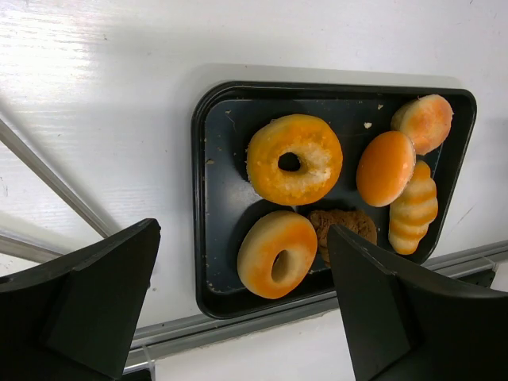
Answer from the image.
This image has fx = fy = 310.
(1) What distance separates the orange bun at [389, 158] from the camera in centimeters?
Solution: 31.3 cm.
(2) How wide is the orange bun at [389, 158], so I know how far to open the claw in centimeters?
Solution: 5.4 cm.
(3) Length of the orange bun at [389, 158] in centimeters?
Solution: 8.1 cm.
